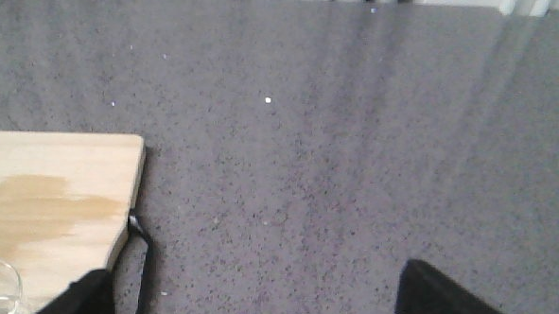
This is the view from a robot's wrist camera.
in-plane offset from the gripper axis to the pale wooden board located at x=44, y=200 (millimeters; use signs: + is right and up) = [-153, -67]
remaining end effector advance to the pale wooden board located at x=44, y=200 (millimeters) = 212
